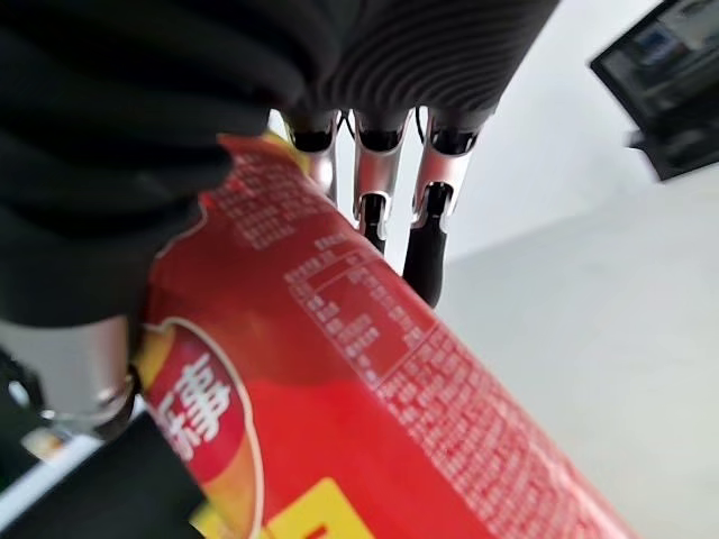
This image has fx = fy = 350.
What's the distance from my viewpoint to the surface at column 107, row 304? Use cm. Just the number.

6.1

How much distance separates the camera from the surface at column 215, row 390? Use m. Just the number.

0.075

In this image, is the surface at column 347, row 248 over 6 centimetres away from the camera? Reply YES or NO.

YES.

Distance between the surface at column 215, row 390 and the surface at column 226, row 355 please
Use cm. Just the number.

0.8

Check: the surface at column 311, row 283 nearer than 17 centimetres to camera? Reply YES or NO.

YES.

